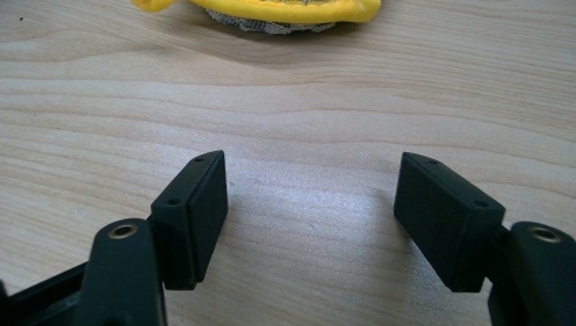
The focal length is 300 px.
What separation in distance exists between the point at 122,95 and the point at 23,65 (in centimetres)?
5.6

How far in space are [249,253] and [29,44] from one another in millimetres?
156

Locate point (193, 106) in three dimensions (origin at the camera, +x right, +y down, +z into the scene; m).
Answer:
(-0.042, -0.025, 0.131)

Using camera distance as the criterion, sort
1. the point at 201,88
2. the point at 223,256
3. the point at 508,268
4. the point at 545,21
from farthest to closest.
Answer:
the point at 545,21
the point at 201,88
the point at 223,256
the point at 508,268

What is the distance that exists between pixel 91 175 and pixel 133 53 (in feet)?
0.22

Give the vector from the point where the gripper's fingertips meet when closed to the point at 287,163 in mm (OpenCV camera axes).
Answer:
(-9, -6, 6)

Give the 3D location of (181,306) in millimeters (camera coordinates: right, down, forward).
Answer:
(-34, 47, 95)

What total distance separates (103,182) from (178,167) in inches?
1.14

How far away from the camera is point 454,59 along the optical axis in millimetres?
146

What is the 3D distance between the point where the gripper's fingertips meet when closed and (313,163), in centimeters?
0.9

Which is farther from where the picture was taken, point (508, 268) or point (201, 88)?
point (201, 88)

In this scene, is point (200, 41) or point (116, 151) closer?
point (116, 151)

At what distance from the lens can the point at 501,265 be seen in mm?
62

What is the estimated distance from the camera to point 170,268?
6.8 centimetres

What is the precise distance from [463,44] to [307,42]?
0.265 feet

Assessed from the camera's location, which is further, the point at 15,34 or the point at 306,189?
the point at 15,34

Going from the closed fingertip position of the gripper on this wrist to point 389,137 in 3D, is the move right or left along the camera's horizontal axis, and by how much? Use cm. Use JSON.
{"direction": "right", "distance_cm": 3.4}

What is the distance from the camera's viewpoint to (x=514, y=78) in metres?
0.14

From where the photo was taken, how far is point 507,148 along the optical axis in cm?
12.3

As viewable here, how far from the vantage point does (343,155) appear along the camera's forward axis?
120mm

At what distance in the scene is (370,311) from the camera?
0.10 meters

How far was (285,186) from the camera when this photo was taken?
0.11 m

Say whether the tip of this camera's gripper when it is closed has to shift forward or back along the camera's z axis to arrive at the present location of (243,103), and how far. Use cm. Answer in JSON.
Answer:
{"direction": "forward", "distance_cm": 1.9}

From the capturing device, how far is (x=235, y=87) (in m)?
0.14

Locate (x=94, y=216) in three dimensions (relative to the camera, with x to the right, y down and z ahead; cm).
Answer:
(-7.1, 2.0, 10.8)

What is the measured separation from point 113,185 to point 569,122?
0.638 feet

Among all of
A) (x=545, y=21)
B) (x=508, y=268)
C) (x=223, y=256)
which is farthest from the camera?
(x=545, y=21)
